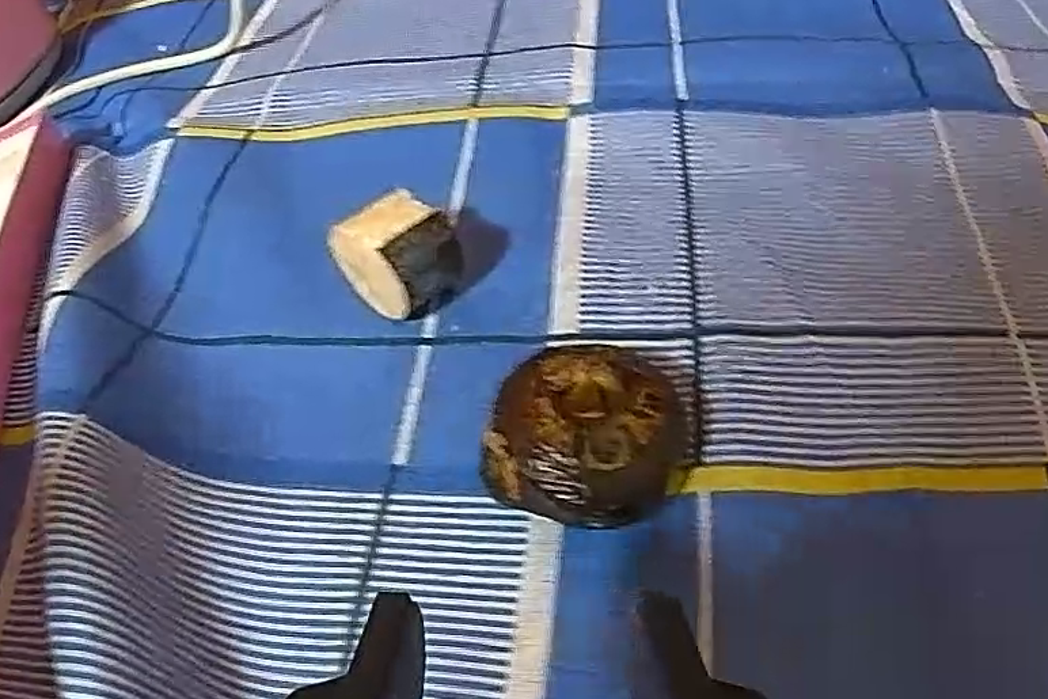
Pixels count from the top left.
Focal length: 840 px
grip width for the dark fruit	47 mm
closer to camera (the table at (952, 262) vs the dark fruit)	The dark fruit
